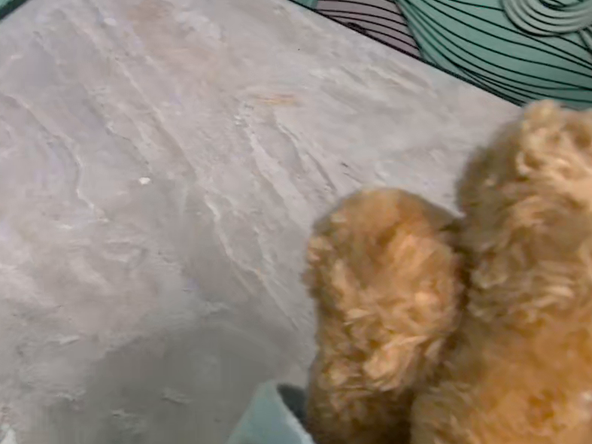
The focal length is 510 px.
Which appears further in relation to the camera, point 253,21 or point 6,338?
point 253,21

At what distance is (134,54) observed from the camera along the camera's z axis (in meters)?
0.555

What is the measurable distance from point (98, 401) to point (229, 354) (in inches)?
4.09

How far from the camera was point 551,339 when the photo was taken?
151mm

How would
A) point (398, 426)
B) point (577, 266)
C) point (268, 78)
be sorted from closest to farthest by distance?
point (577, 266) → point (398, 426) → point (268, 78)

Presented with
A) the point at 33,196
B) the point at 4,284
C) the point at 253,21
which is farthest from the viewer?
the point at 253,21

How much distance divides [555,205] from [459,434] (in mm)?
62

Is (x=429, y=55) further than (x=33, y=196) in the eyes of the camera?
Yes

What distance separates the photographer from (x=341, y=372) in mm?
172

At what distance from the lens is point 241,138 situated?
518mm

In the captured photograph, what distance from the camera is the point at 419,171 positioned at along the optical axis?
1.798 feet

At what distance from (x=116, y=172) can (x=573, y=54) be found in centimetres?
51.0

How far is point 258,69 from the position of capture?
58.5 centimetres

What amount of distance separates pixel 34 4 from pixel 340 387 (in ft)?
1.899

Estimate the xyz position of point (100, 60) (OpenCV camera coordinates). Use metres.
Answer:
(-0.209, -0.161, 0.538)

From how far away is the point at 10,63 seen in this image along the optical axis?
0.504 meters

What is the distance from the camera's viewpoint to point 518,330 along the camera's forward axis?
153 millimetres

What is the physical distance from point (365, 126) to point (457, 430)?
43.8 cm

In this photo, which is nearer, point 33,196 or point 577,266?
point 577,266

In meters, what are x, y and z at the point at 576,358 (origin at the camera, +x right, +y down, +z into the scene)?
(0.069, 0.034, 0.151)

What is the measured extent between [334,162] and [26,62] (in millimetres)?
330

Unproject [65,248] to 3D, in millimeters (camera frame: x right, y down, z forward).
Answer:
(-191, 18, 393)

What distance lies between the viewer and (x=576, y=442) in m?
0.153
